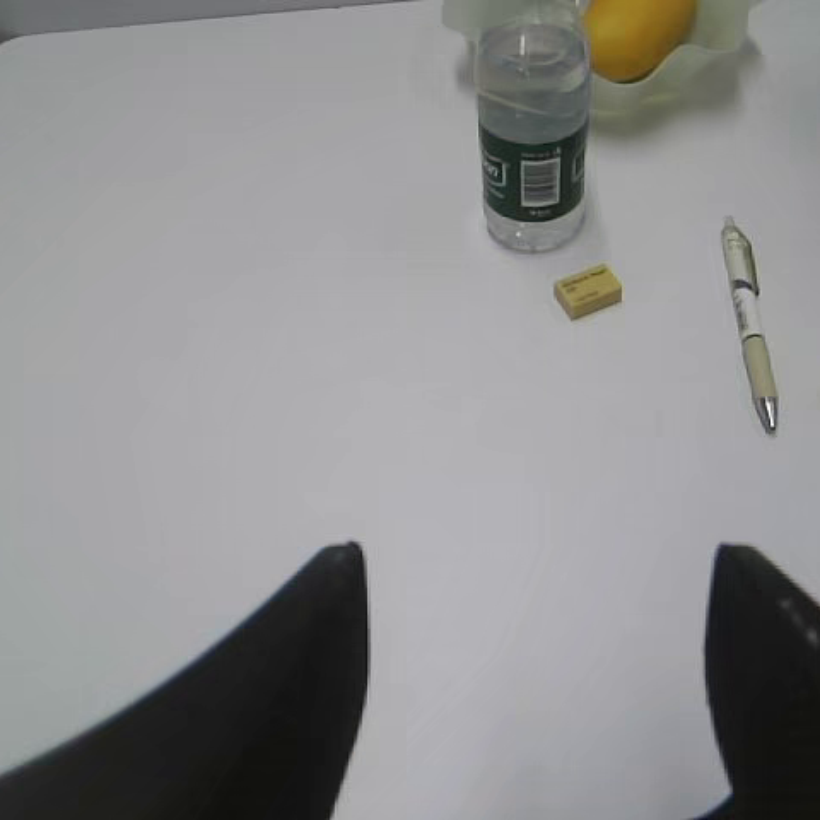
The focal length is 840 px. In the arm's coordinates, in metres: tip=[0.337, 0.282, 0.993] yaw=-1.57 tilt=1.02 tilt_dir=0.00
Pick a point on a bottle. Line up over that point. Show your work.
Bottle: at (533, 67)
Spot straight below the gripper: below the picture
Gap right in the picture ≈ 0.002 m
Gap up in the picture ≈ 0.312 m
Picture right, in the arm's axes = (cos(yaw), sin(yaw)) = (cos(-1.57), sin(-1.57)) = (0.001, -1.000)
Picture up, in the arm's axes = (-sin(yaw), cos(yaw)) = (1.000, 0.001)
Move = gap right × picture right + gap up × picture up = 0.002 × (0.001, -1.000) + 0.312 × (1.000, 0.001) = (0.312, -0.002) m
New position = tip + move = (0.337, 0.282) + (0.312, -0.002) = (0.649, 0.280) m
Distance to move = √(0.312² + (-0.002)²) = 0.312 m
Lined up to begin with (within 0.02 m)? 0.312 ≥ 0.02, so no
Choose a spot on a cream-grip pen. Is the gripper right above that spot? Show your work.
Cream-grip pen: at (733, 243)
Spot straight below the gripper: below the picture
Gap right in the picture ≈ 0.117 m
Gap up in the picture ≈ 0.302 m
Picture right, in the arm's axes = (cos(yaw), sin(yaw)) = (cos(-1.57), sin(-1.57)) = (0.001, -1.000)
Picture up, in the arm's axes = (-sin(yaw), cos(yaw)) = (1.000, 0.001)
Move = gap right × picture right + gap up × picture up = 0.117 × (0.001, -1.000) + 0.302 × (1.000, 0.001) = (0.302, -0.117) m
New position = tip + move = (0.337, 0.282) + (0.302, -0.117) = (0.639, 0.165) m
Distance to move = √(0.302² + (-0.117)²) = 0.324 m
Lined up (within 0.02 m)? 0.324 ≥ 0.02, so no
